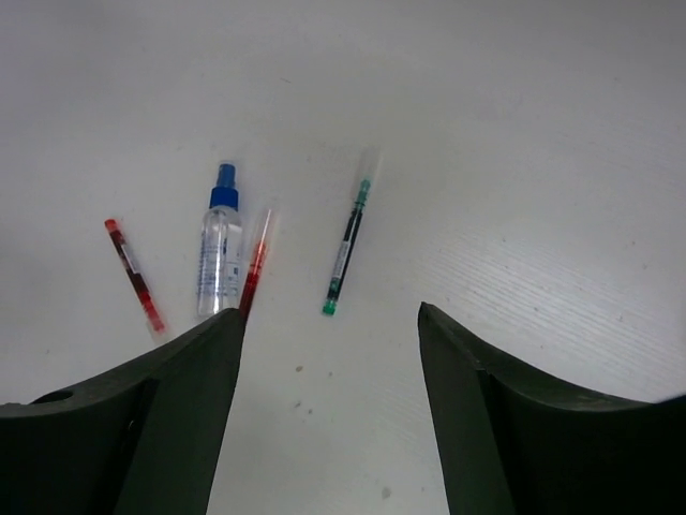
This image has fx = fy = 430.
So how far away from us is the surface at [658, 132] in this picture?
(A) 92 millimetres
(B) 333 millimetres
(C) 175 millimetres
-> B
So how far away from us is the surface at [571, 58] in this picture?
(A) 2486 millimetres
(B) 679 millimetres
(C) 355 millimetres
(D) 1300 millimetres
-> C
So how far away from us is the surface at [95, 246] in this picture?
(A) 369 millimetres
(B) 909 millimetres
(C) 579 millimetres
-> A
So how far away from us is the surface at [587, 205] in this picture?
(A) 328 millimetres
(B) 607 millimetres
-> A
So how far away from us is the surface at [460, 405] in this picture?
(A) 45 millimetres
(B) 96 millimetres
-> B
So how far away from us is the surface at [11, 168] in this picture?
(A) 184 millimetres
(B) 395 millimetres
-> B
